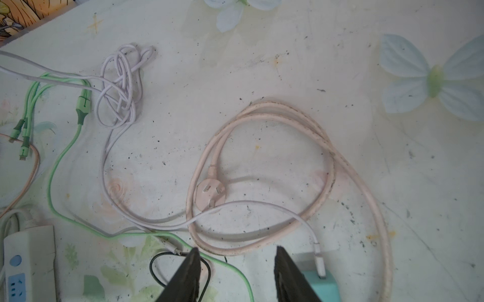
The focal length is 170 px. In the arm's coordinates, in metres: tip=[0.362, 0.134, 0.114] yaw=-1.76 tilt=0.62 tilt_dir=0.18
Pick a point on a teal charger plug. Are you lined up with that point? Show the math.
Teal charger plug: at (325, 286)
Where the gripper would land if it went straight down: (257, 216)
Offset right in the image ~ 0.062 m
Offset up in the image ~ -0.049 m
Image right, in the arm's axes = (cos(yaw), sin(yaw)) = (cos(-1.76), sin(-1.76)) = (-0.188, -0.982)
Image up, in the arm's axes = (-sin(yaw), cos(yaw)) = (0.982, -0.188)
Move = offset right * image right + offset up * image up = 0.062 * (-0.188, -0.982) + (-0.049) * (0.982, -0.188) = (-0.060, -0.052) m
Goal = tip + move = (0.362, 0.134) + (-0.060, -0.052) = (0.302, 0.082) m
Distance to move = sqrt((-0.060)**2 + (-0.052)**2) = 0.079 m
Lined up (within 0.02 m)? 0.079 >= 0.02, so no
